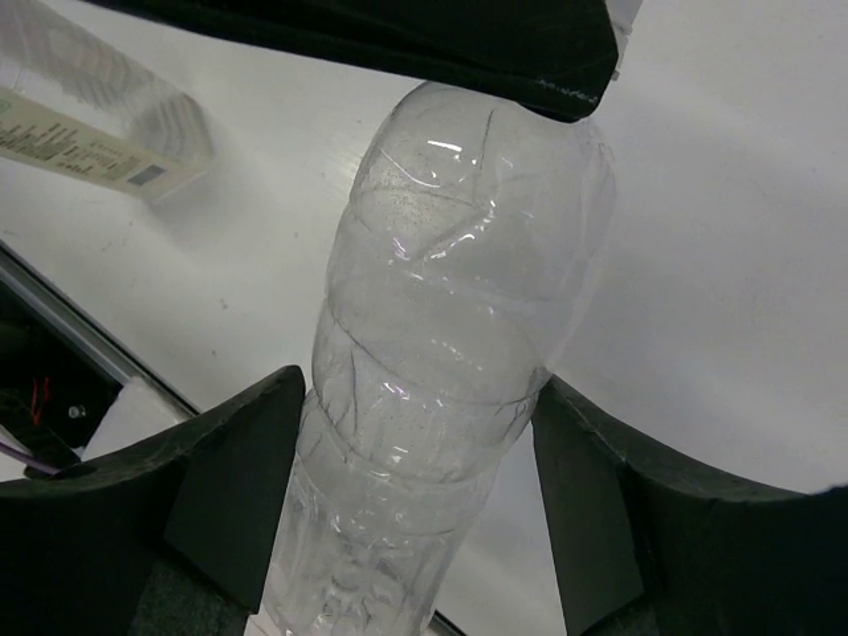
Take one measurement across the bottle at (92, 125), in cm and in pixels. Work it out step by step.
Physical size ~ 9.2 cm
Opposite edges: (77, 178), (114, 50)
Apparent size = sqrt((114 - 77)**2 + (178 - 50)**2) = 133 px
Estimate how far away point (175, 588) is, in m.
0.08
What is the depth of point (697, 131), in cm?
32.8
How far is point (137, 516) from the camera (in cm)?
6.8
